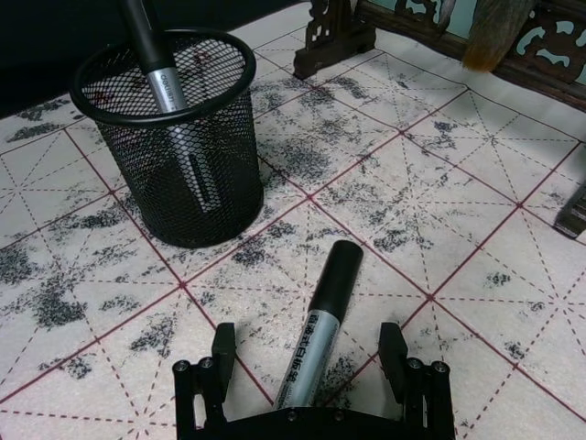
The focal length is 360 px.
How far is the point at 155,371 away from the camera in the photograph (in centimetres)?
17.8

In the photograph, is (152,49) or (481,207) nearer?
(152,49)

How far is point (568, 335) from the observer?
0.185 meters

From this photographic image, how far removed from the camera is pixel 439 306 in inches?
7.76

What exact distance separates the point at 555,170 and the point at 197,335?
0.272 metres

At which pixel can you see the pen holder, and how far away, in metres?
[169,138], 0.160 metres

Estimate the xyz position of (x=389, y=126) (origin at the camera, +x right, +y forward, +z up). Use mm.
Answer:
(82, 298, 78)

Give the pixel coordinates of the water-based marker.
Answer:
(317, 339)

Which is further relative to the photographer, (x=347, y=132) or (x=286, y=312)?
(x=347, y=132)

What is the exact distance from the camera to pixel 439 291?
0.203 meters

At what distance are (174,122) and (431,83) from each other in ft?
0.905

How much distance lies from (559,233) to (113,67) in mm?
286

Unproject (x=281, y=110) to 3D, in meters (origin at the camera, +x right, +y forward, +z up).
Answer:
(-0.008, 0.316, 0.096)

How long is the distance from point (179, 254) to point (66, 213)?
0.302 ft

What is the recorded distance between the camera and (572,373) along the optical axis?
0.569 feet

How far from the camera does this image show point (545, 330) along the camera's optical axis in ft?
0.614

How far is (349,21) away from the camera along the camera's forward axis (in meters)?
0.340

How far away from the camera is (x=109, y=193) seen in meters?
0.256
